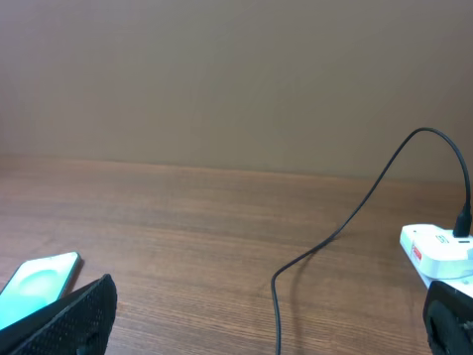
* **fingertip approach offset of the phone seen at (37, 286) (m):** 0.20
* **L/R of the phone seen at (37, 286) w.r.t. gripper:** left
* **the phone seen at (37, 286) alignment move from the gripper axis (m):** left by 0.26 and down by 0.19
